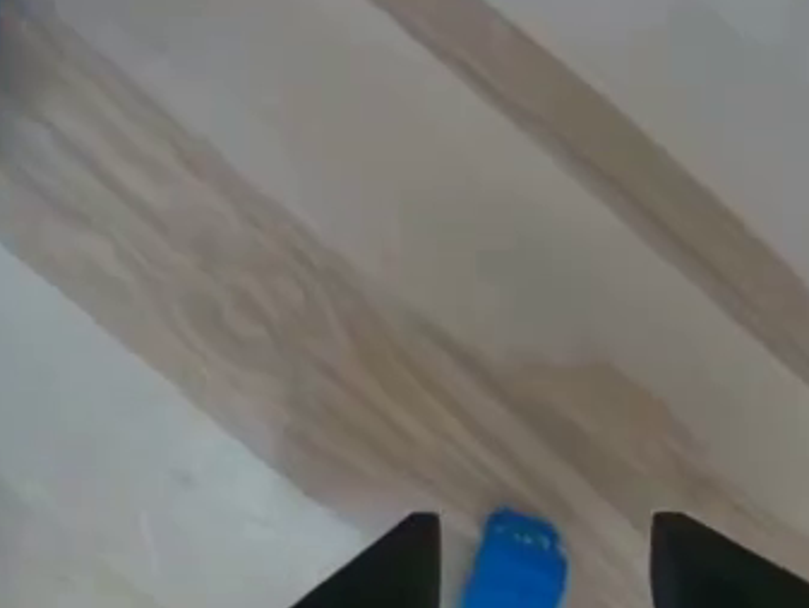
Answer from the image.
To aim directly at the blue stapler @ x=500, y=604, the end effector must shift, in its own camera frame, down.
